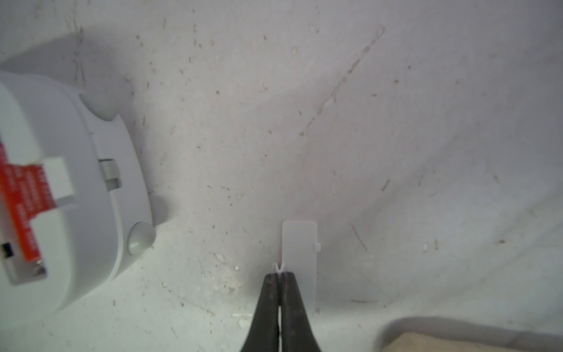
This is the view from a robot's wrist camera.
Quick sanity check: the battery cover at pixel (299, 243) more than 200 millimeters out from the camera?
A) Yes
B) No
B)

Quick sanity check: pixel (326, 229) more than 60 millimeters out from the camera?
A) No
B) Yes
B)

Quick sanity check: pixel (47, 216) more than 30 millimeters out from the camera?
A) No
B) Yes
B)

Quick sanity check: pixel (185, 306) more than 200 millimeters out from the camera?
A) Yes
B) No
B)

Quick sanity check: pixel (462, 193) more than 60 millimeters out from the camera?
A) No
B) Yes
B)

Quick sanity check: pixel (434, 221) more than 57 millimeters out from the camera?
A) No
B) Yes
B)

